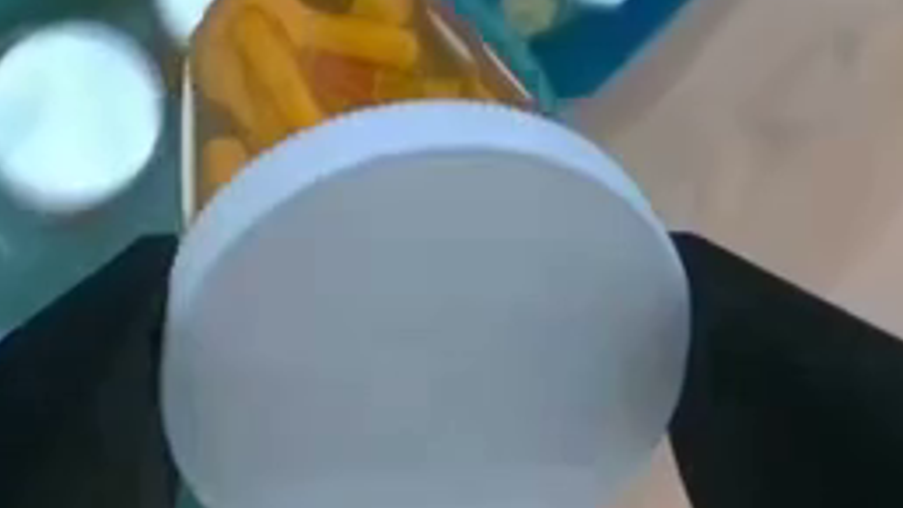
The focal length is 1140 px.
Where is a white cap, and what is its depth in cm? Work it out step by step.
Location: (71, 113)
Edges: (0, 185), (138, 46)
Span in the image = √((138 − 0)² + (185 − 46)²) = 196 px
Actual span ≈ 4.9 cm
Distance from the camera = focal length × actual span / span in the image = 1140 × 4.9 / 196 = 28.5 cm
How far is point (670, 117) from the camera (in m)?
0.401
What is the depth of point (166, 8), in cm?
29.7
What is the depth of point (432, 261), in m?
0.089
